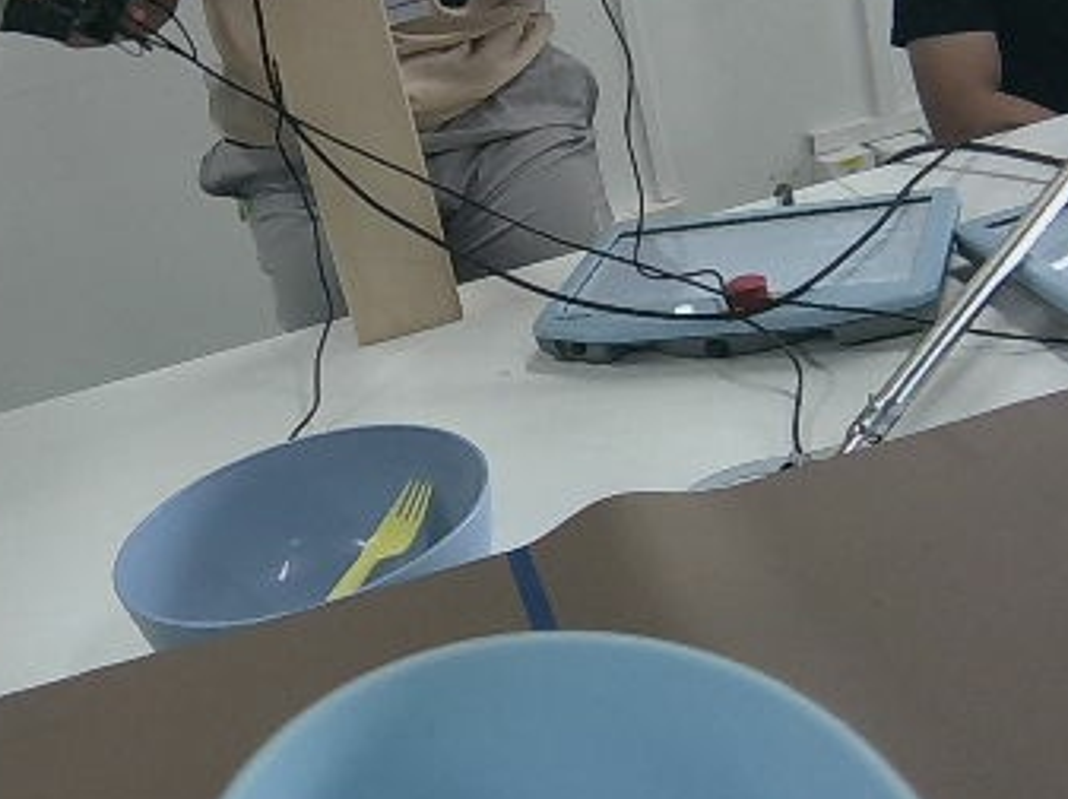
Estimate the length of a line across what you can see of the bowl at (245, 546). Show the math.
True span ≈ 19.5 cm
Edge pixels: (116, 578), (487, 470)
Span in pixels = √((487 − 116)² + (578 − 470)²) = 386 px
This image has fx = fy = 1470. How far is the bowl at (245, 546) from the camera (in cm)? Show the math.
Distance from the camera = focal length × true span / span in pixels = 1470 × 19.5 / 386 = 74.3 cm
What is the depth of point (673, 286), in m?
1.105
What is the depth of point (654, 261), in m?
1.166
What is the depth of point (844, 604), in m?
0.551
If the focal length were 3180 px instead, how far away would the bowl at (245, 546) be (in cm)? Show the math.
Distance from the camera = focal length × true span / span in pixels = 3180 × 19.5 / 386 = 160.6 cm
